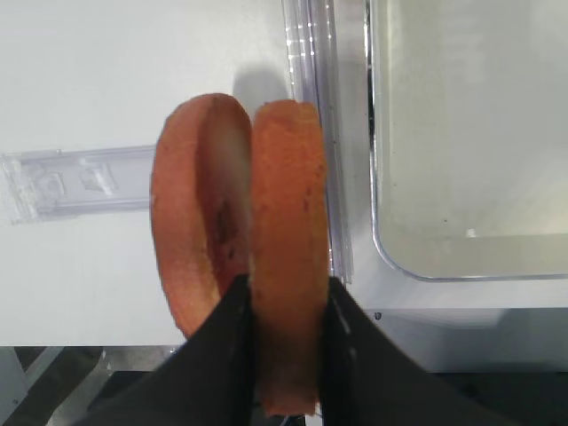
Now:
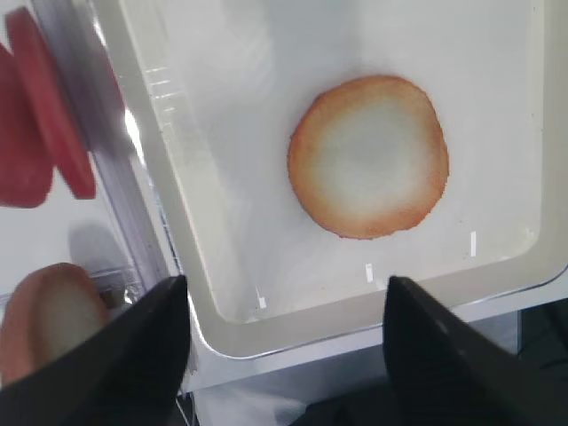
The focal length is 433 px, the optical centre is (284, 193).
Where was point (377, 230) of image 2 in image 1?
out of view
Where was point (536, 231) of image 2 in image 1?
out of view
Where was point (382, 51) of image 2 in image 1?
out of view
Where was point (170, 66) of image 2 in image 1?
out of view
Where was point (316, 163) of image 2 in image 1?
out of view
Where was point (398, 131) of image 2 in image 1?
out of view
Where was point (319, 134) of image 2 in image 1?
out of view
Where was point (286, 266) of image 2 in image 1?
[503, 167]
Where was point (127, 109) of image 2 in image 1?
out of view
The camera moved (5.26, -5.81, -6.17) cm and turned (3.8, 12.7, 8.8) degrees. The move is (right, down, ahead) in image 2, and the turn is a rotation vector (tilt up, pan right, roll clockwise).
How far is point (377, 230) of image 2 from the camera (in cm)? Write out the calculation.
In image 1: out of view, so can't triangulate
Depth by eye ≈ 26.7 cm
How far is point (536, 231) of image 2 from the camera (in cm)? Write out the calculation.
In image 1: out of view, so can't triangulate
Depth by eye ≈ 30.0 cm
